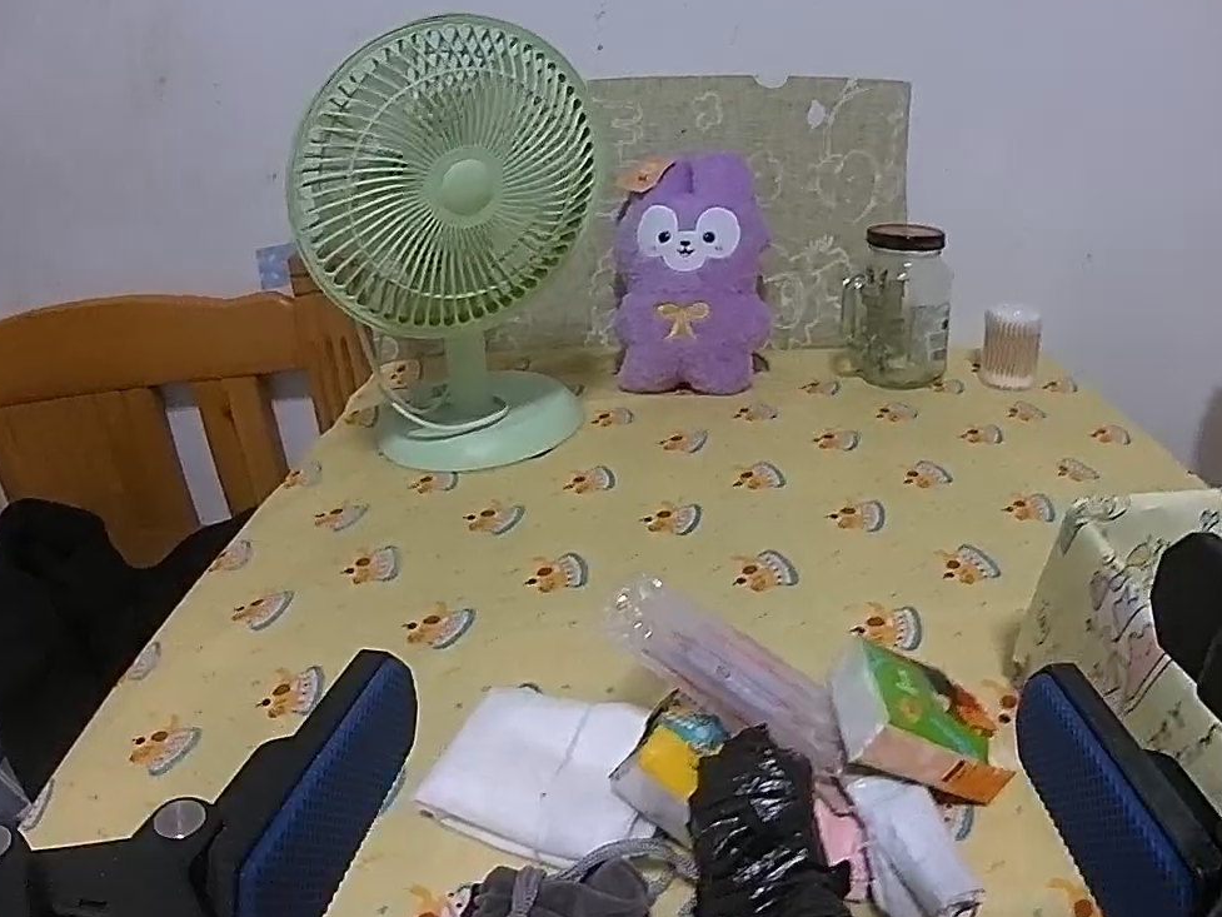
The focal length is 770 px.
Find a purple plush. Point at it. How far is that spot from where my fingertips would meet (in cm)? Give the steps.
Where the fingertips would meet: pixel (709, 645), depth ≈ 13.1 cm
Purple plush: pixel (692, 237), depth ≈ 67.0 cm
Ahead = object depth - fingertip depth = 67.0 - 13.1 = 53.9 cm
Right of the fingertips ≈ -1.7 cm
Down from the fingertips ≈ -21.9 cm
Total distance = √(ahead² + right² + down²) = √(53.9² + (-1.7)² + (-21.9)²) = 58.2 cm
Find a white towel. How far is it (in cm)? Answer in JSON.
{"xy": [922, 881], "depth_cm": 22.5}
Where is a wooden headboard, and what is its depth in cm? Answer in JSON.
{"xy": [60, 389], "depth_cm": 72.5}
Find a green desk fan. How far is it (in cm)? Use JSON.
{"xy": [442, 180], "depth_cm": 43.9}
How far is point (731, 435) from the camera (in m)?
0.609
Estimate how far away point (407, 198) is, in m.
0.441
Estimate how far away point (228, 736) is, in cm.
30.3
